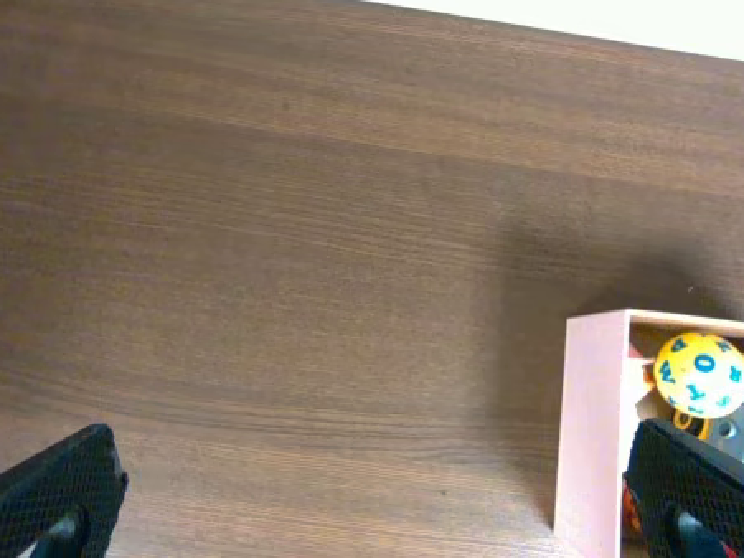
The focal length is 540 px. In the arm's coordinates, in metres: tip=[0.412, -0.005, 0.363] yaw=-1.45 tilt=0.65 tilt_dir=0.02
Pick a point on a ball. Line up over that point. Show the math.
Ball: at (700, 365)
Where the gripper would land: (348, 384)
Gap right in the image: about 0.261 m
Gap up in the image: about 0.017 m
Image right, in the arm's axes = (cos(yaw), sin(yaw)) = (cos(-1.45), sin(-1.45)) = (0.121, -0.993)
Image up, in the arm's axes = (-sin(yaw), cos(yaw)) = (0.993, 0.121)
Move = gap right * image right + gap up * image up = 0.261 * (0.121, -0.993) + 0.017 * (0.993, 0.121) = (0.048, -0.257) m
Goal = tip + move = (0.412, -0.005) + (0.048, -0.257) = (0.460, -0.262) m
Distance to move = sqrt(0.048^2 + (-0.257)^2) = 0.261 m
Already lined up (within 0.02 m)? 0.261 >= 0.02, so no
